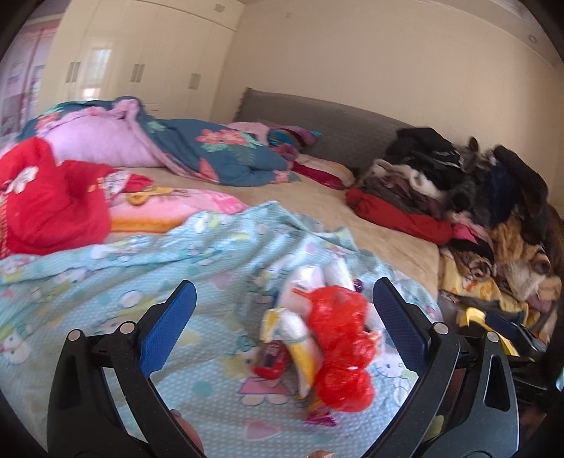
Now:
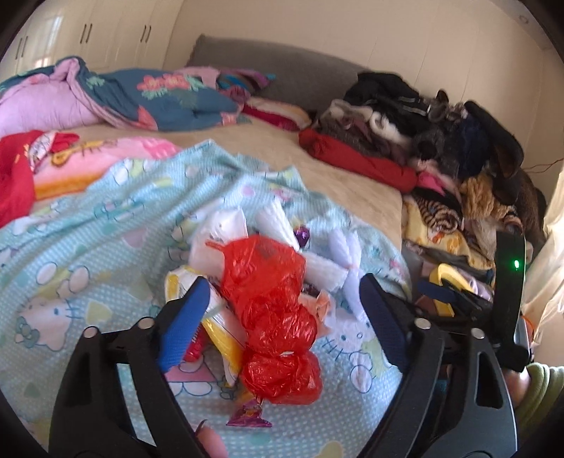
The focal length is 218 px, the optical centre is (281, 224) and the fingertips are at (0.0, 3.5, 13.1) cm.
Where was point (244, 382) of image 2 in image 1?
[318, 391]
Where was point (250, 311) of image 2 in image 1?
[330, 337]
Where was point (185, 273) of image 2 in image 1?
[282, 311]
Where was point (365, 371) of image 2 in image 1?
[404, 392]
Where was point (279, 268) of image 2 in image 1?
[351, 308]
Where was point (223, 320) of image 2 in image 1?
[307, 346]
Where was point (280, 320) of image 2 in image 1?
[351, 343]
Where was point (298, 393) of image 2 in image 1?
[358, 397]
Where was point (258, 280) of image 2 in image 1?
[337, 316]
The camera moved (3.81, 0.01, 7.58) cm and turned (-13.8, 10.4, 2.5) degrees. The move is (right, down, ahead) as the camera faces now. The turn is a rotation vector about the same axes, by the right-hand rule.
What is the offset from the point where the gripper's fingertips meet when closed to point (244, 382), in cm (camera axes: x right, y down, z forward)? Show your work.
Same point in image 1: (318, 391)
Lens distortion: too large to triangulate
Estimated depth ≈ 13.1 cm
Right of the camera ≈ -2.8 cm
Down from the camera ≈ 12.0 cm
Offset = (right, down, depth) - fingertips = (-2.8, 12.0, 13.1) - (0.0, 3.5, 13.1) = (-2.8, 8.5, 0.0) cm
Between the fingers? no
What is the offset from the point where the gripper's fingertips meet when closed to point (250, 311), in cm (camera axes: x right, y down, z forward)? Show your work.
Same point in image 1: (330, 337)
Lens distortion: too large to triangulate
Estimated depth ≈ 14.5 cm
Right of the camera ≈ -2.2 cm
Down from the camera ≈ 6.2 cm
Offset = (right, down, depth) - fingertips = (-2.2, 6.2, 14.5) - (0.0, 3.5, 13.1) = (-2.2, 2.7, 1.4) cm
Between the fingers? no
